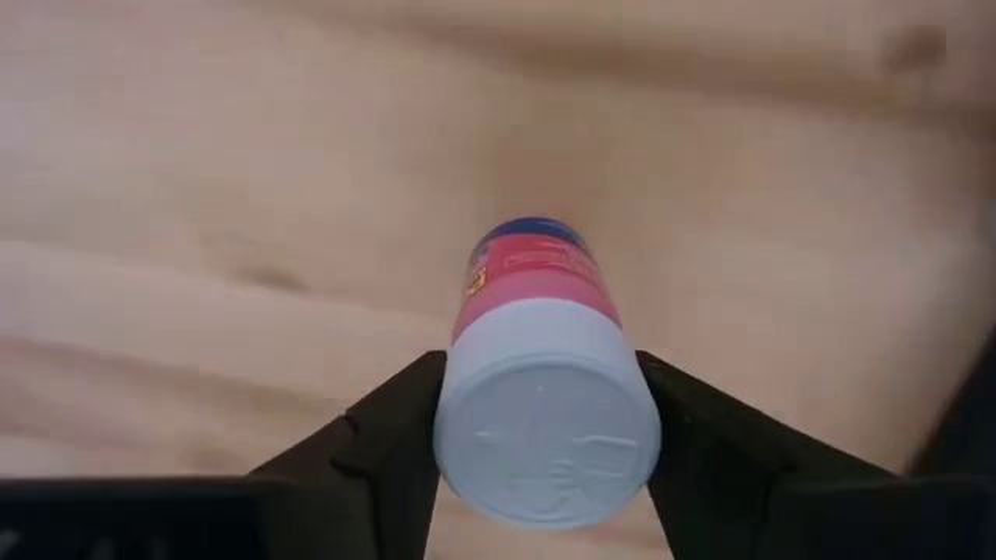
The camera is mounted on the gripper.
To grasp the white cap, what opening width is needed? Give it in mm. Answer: Something like 35 millimeters.
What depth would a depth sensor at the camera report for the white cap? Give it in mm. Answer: Approximately 79 millimeters.
